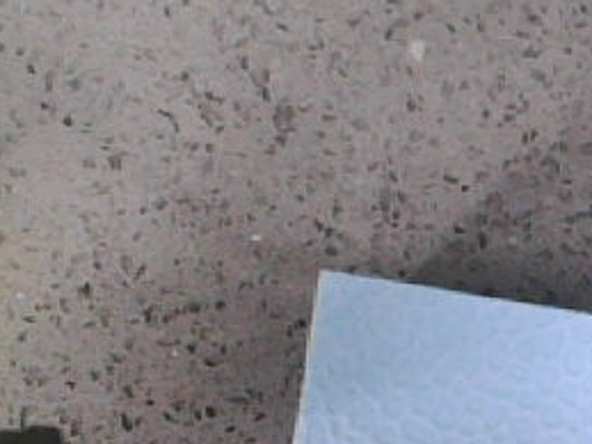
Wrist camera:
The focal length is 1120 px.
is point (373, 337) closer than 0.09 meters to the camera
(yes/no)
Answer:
no
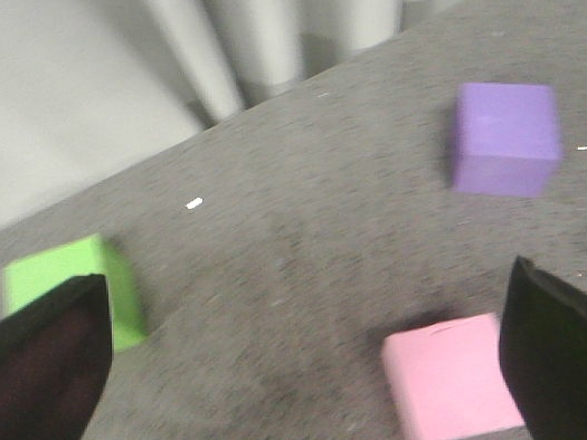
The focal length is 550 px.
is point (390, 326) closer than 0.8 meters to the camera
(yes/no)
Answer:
yes
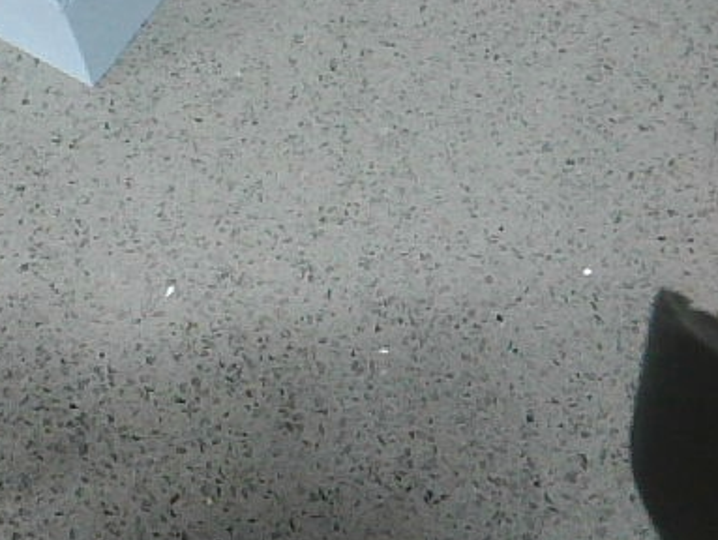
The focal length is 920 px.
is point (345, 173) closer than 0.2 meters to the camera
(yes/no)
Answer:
no
